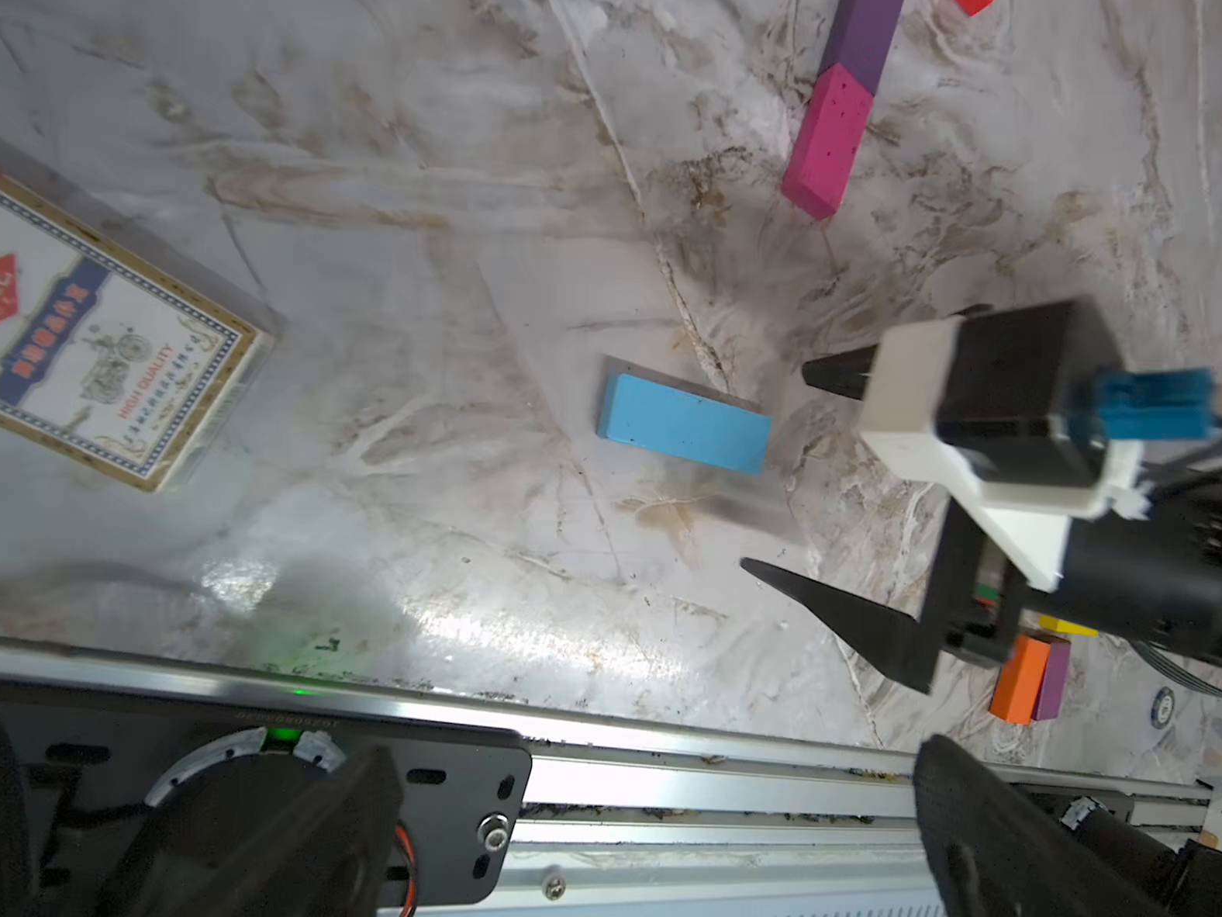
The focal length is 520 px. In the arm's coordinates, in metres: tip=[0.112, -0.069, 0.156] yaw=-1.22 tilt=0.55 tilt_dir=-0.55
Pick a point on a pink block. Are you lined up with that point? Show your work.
Pink block: at (833, 126)
Going straight down, the gripper lands at: (506, 546)
Error right in the image ≈ 0.166 m
Error up in the image ≈ 0.188 m
Image right, in the arm's axes = (cos(yaw), sin(yaw)) = (cos(-1.22), sin(-1.22)) = (0.344, -0.939)
Image up, in the arm's axes = (-sin(yaw), cos(yaw)) = (0.939, 0.344)
Move = error right · image right + error up · image up = 0.166 · (0.344, -0.939) + 0.188 · (0.939, 0.344) = (0.234, -0.091) m
Goal = tip + move = (0.112, -0.069) + (0.234, -0.091) = (0.346, -0.160) m
Distance to move = √(0.234² + (-0.091)²) = 0.251 m
Lined up (within 0.02 m)? 0.251 ≥ 0.02, so no
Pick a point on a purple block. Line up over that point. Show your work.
Purple block: at (864, 26)
Going straight down, the gripper lands at: (506, 546)
Error right in the image ≈ 0.185 m
Error up in the image ≈ 0.236 m
Image right, in the arm's axes = (cos(yaw), sin(yaw)) = (cos(-1.22), sin(-1.22)) = (0.344, -0.939)
Image up, in the arm's axes = (-sin(yaw), cos(yaw)) = (0.939, 0.344)
Move = error right · image right + error up · image up = 0.185 · (0.344, -0.939) + 0.236 · (0.939, 0.344) = (0.285, -0.093) m
Goal = tip + move = (0.112, -0.069) + (0.285, -0.093) = (0.397, -0.162) m
Distance to move = √(0.285² + (-0.093)²) = 0.300 m
Lined up to begin with (within 0.02 m)? 0.300 ≥ 0.02, so no
